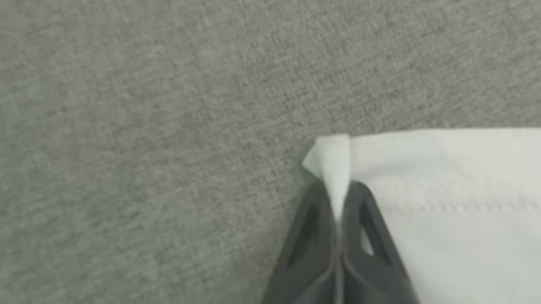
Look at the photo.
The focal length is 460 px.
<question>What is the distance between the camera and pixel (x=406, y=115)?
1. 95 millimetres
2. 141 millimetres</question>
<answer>1</answer>
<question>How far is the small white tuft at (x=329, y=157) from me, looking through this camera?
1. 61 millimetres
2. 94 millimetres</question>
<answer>2</answer>
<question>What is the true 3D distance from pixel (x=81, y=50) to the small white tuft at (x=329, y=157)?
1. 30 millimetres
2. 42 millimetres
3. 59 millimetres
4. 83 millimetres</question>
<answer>3</answer>
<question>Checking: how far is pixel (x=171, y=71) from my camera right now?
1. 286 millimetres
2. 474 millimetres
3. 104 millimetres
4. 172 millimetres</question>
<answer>3</answer>
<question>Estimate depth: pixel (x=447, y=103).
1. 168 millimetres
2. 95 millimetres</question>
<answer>2</answer>
